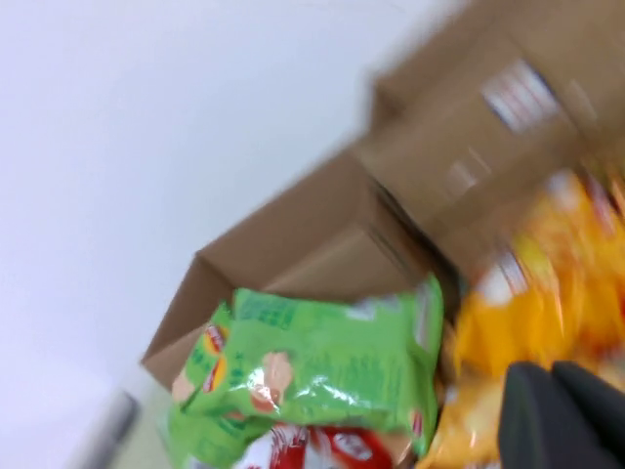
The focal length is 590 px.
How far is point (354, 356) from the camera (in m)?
0.436
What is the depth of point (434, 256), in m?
0.552
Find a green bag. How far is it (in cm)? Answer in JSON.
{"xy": [312, 366], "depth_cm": 44.0}
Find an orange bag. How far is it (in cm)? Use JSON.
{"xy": [547, 293], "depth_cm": 40.3}
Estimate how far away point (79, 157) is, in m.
0.736
